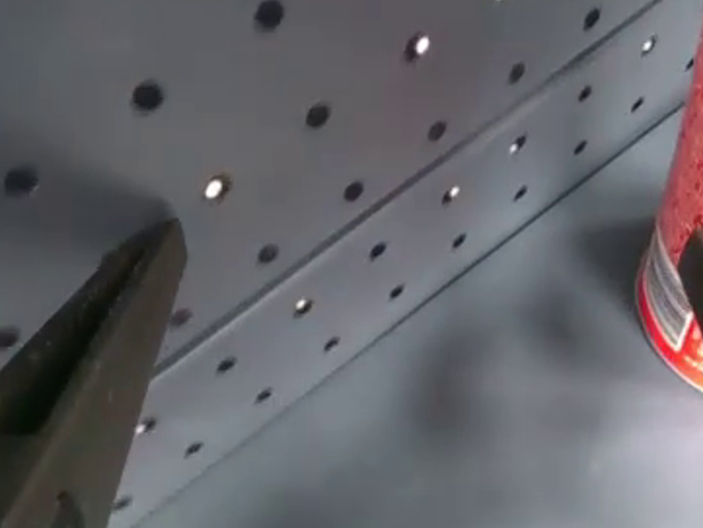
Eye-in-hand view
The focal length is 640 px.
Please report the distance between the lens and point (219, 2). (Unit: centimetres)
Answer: 10.2 cm
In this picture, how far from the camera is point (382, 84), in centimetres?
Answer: 13.2 cm
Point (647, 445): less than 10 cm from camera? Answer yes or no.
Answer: no
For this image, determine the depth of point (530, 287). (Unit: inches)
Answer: 7.6 in
